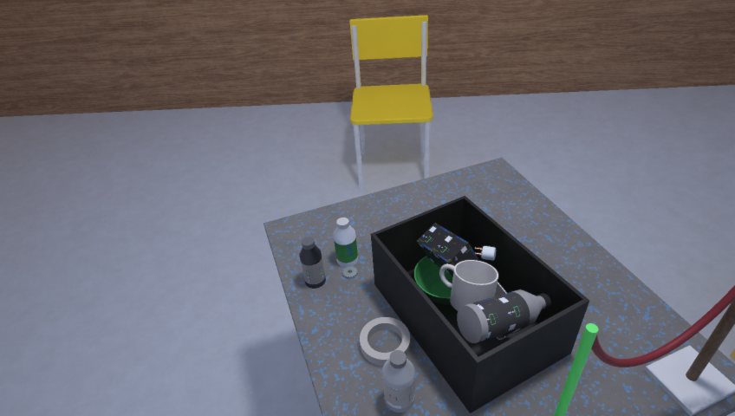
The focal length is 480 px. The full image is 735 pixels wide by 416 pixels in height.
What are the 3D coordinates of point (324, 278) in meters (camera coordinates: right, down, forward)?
(-0.107, 0.176, 1.183)

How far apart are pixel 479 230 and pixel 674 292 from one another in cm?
145.2

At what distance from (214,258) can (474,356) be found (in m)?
1.871

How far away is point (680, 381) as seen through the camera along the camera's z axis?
91.3 centimetres

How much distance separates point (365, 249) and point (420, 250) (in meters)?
0.171

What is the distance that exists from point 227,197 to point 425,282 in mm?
1946

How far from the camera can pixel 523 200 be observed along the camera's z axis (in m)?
1.391

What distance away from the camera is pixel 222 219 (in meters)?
2.656

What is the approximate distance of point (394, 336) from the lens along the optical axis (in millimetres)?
1052

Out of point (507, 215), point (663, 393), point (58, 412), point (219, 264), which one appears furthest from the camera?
point (219, 264)

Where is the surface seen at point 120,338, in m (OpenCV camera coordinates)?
(-1.075, 0.567, 2.064)

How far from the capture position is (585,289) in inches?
44.09

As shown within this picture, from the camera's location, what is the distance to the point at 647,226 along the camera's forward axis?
94.30 inches

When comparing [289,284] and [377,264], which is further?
[289,284]

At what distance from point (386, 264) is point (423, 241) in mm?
113

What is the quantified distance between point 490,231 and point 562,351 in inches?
11.52

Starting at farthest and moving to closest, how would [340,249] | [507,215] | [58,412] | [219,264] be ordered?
1. [219,264]
2. [58,412]
3. [507,215]
4. [340,249]

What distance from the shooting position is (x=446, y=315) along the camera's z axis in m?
1.085

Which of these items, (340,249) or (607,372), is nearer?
(607,372)

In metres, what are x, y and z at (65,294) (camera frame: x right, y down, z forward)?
(-1.455, 0.415, 2.289)

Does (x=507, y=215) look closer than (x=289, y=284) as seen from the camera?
No

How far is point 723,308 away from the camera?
0.749 m

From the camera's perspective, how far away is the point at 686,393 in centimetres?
89.4
